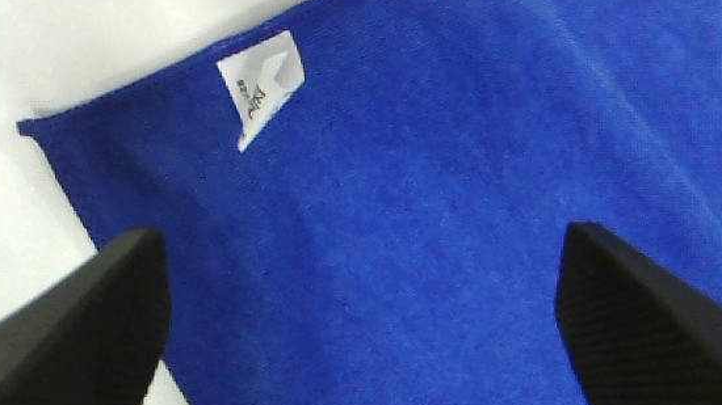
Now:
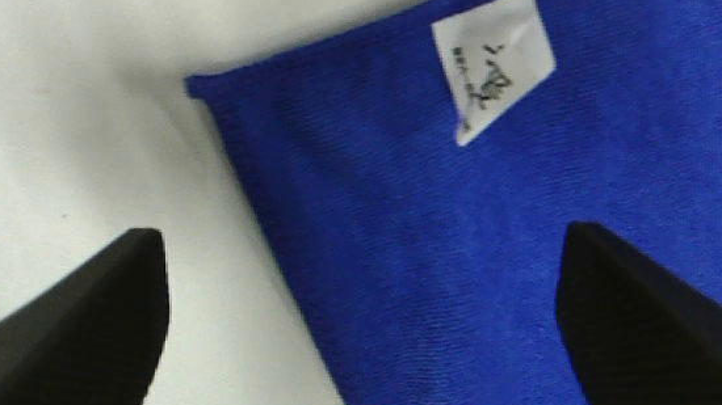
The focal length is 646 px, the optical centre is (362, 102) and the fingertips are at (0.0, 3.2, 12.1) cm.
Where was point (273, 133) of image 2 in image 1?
[98, 163]
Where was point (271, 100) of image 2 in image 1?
[92, 135]
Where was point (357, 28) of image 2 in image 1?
[157, 72]
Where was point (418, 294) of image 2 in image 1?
[234, 287]
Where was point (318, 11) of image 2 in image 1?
[126, 62]
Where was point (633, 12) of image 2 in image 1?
[370, 42]
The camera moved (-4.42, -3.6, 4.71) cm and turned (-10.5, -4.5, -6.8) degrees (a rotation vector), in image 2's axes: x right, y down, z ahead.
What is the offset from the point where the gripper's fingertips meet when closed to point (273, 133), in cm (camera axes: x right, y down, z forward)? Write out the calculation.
Same point in image 1: (98, 163)
Lens distortion: small
With the camera's turn undone = (98, 163) rotated by (10.5, 4.5, 6.8) degrees = (156, 16)
Disparity in x = 156 - 273 = -117 px
Pixels from centre = 156 - 362 = -206 px
Depth = (focal length · move right - pixels from centre · move ahead) / disparity = (646 · (-4.42) - (-206) · 4.71) / (-117) = (-2855.32 - (-970.26)) / (-117) = -1885.06 / (-117) = 16.1 cm
Right of the camera = (x - centre x) · depth / focal length = (273 - 362) · 16.1 / 646 = -2.2 cm
Down from the camera = (y - centre y) · depth / focal length = (133 - 102) · 16.1 / 646 = 0.8 cm
Offset = (right, down, depth) - fingertips = (-2.2, 0.8, 16.1) - (0.0, 3.2, 12.1) = (-2.2, -2.4, 4.0) cm
Is that point where the fingertips would close? no
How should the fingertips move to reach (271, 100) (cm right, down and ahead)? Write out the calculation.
Same point in image 1: (92, 135)
Lens distortion: small
With the camera's turn undone = (92, 135) rotated by (10.5, 4.5, 6.8) degrees = (152, -12)
Disparity in x = 152 - 271 = -119 px
Pixels from centre = 152 - 362 = -210 px
Depth = (focal length · move right - pixels from centre · move ahead) / disparity = (646 · (-4.42) - (-210) · 4.71) / (-119) = (-2855.32 - (-989.1)) / (-119) = -1866.22 / (-119) = 15.7 cm
Right of the camera = (x - centre x) · depth / focal length = (271 - 362) · 15.7 / 646 = -2.2 cm
Down from the camera = (y - centre y) · depth / focal length = (100 - 102) · 15.7 / 646 = 0.0 cm
Offset = (right, down, depth) - fingertips = (-2.2, 0.0, 15.7) - (0.0, 3.2, 12.1) = (-2.2, -3.2, 3.6) cm
Is that point where the fingertips would close? no
